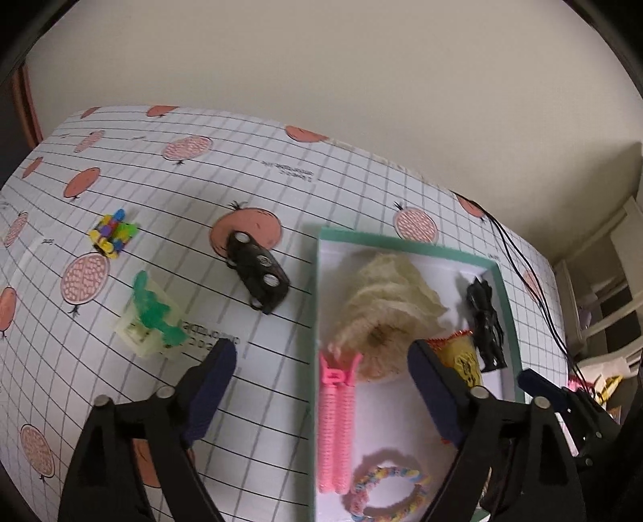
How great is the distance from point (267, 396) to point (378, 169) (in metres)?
0.31

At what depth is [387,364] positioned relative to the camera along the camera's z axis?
6.71 inches

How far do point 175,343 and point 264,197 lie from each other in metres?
0.18

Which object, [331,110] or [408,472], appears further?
[331,110]

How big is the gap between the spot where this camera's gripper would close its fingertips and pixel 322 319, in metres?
0.07

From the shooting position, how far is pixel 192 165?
0.25 m

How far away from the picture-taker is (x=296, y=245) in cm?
23.1

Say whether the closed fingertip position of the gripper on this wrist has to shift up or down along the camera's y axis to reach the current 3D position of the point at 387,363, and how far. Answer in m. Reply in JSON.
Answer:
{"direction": "down", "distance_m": 0.030}

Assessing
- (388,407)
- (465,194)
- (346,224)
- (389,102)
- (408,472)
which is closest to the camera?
(408,472)

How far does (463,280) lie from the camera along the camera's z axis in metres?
0.26

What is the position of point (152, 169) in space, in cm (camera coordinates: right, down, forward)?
(-21.3, -13.5, 23.8)

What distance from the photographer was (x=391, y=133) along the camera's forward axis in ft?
1.11

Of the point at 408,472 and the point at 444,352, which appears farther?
the point at 444,352

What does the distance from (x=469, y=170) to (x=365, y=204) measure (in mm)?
241

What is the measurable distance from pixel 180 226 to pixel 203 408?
20.1 cm

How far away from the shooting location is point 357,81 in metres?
0.28

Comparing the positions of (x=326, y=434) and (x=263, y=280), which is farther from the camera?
(x=263, y=280)

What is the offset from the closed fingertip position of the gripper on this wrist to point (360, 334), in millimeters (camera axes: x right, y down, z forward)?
(30, 9, 51)

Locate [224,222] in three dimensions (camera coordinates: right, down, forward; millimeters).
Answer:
(-93, -53, 226)

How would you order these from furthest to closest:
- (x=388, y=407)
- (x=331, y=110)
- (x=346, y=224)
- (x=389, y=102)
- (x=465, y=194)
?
(x=465, y=194)
(x=331, y=110)
(x=389, y=102)
(x=346, y=224)
(x=388, y=407)

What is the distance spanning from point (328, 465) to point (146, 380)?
148mm

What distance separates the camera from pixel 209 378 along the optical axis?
7.3 centimetres

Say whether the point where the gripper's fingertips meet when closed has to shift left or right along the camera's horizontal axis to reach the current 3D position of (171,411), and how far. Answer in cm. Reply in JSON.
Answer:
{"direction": "left", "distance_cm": 4.5}

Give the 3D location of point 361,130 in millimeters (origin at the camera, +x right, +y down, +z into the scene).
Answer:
(66, -233, 342)

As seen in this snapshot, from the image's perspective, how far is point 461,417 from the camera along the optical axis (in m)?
0.06

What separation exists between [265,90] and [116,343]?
401mm

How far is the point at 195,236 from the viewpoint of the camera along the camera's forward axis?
21.1cm
